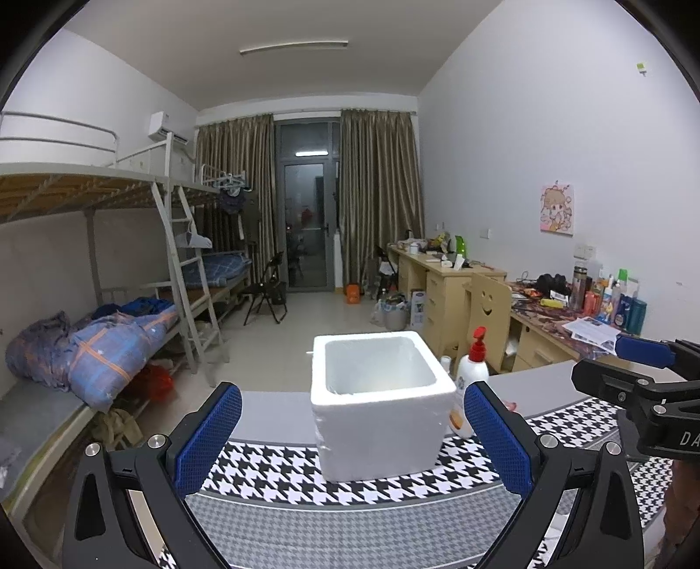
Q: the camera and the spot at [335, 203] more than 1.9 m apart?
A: Yes
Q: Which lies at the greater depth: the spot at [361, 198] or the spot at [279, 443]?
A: The spot at [361, 198]
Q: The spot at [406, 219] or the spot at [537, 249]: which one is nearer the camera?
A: The spot at [537, 249]
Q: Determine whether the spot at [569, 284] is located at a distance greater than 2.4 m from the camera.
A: No
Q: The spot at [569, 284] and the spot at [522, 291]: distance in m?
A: Approximately 0.32 m
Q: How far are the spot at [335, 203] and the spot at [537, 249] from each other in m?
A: Approximately 2.88 m
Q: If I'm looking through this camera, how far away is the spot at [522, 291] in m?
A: Approximately 1.25 m
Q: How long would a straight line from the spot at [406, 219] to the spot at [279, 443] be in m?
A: Approximately 3.67 m
